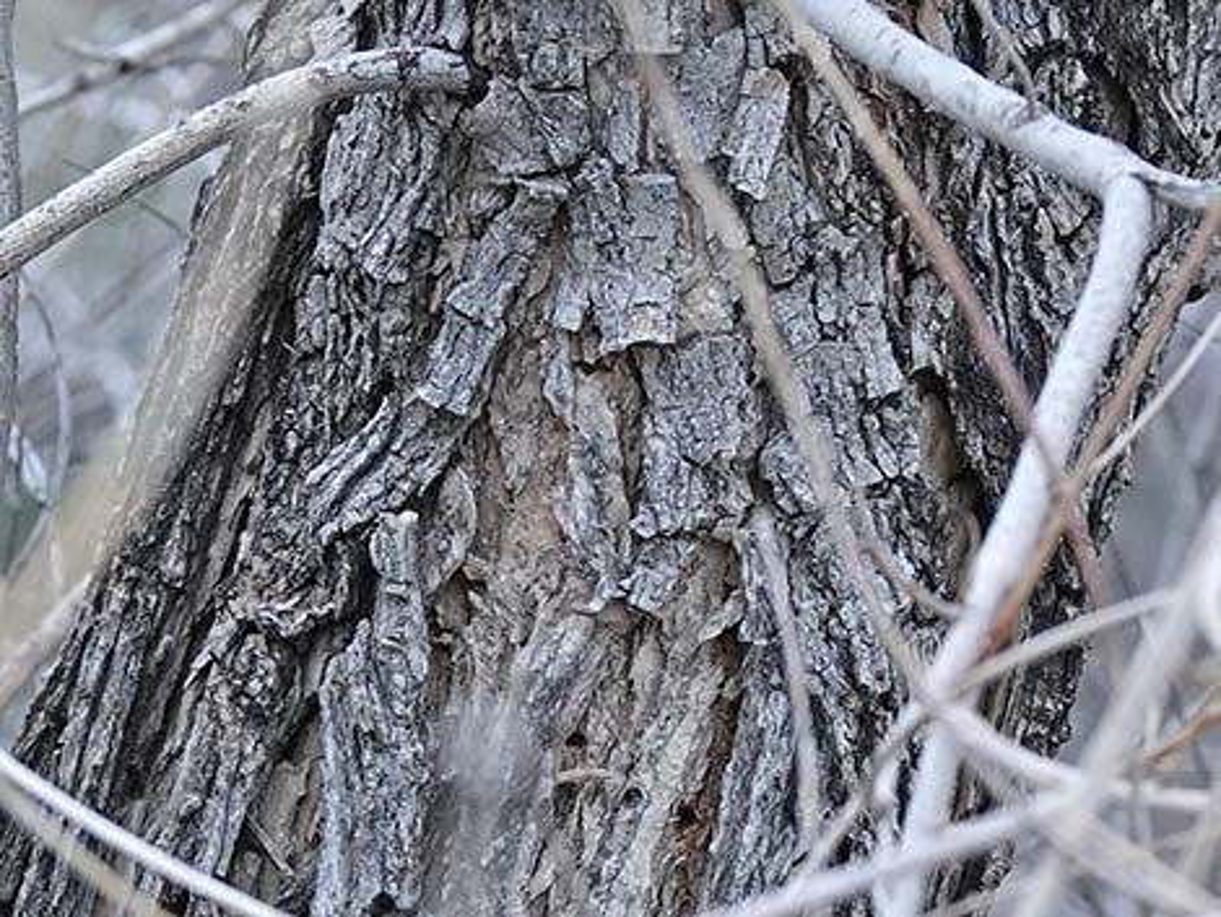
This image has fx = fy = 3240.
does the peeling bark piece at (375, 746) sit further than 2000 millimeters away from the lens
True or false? false
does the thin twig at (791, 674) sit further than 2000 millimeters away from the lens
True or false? false
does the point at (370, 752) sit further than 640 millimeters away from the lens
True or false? true
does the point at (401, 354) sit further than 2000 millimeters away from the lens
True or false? false
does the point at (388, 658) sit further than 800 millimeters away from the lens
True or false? true
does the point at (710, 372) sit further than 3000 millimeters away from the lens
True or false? false
